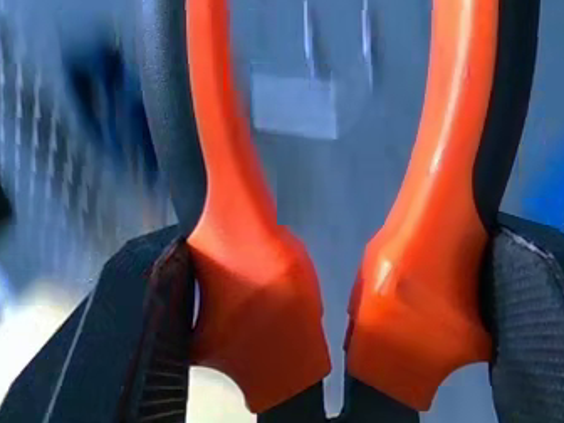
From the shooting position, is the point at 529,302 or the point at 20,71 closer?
the point at 529,302

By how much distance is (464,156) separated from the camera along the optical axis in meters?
0.082

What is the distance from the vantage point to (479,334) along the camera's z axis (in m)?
0.088

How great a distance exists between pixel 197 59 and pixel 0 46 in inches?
14.92

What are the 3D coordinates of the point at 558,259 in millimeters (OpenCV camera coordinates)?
(32, 5, 76)

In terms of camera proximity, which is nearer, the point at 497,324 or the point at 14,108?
the point at 497,324

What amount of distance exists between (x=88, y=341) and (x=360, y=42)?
20.7 centimetres

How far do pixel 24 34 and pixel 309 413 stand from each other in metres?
0.361

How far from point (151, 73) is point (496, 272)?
51mm

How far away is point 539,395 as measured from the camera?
76mm

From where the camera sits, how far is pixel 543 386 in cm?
7.5

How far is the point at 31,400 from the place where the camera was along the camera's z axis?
0.211 feet

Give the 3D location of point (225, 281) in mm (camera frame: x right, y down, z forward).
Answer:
(-7, 9, 86)

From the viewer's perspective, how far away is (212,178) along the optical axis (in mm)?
83

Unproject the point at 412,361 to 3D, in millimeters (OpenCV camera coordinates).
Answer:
(17, 20, 88)

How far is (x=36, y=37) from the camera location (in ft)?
1.262

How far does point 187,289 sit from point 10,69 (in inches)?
15.11

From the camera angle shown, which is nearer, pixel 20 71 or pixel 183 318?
pixel 183 318

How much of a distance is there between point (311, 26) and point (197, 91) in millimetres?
190

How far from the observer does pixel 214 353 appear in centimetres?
8.9

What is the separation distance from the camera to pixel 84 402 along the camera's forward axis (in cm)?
6.3
